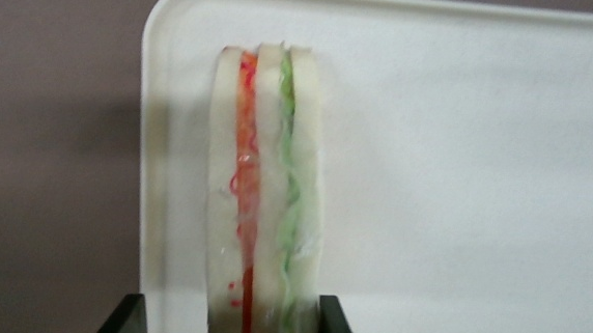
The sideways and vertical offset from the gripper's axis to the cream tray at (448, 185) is 11.8 centimeters right and 3.8 centimeters up.
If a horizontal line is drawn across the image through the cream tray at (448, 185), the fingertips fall below it.
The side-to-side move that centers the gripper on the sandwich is 1.1 centimeters right.
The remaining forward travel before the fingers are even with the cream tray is 7.2 centimeters.
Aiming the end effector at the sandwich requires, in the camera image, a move up.
